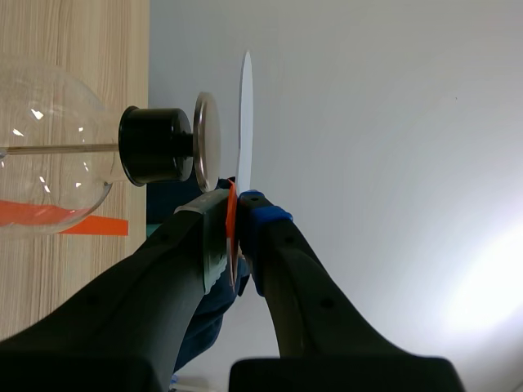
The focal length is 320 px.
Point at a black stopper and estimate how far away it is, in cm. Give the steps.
Position in the image: (155, 136)
Opposite edges: (118, 146), (192, 146)
Span in the image = 192 − 118 = 74 px
True span ≈ 3.2 cm
Distance from the camera = focal length × true span ÷ span in the image = 320 × 3.2 ÷ 74 = 13.8 cm
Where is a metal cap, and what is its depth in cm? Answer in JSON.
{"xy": [206, 138], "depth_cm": 14.8}
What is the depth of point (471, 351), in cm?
174.5
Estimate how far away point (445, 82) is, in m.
0.911
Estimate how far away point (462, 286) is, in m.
1.385
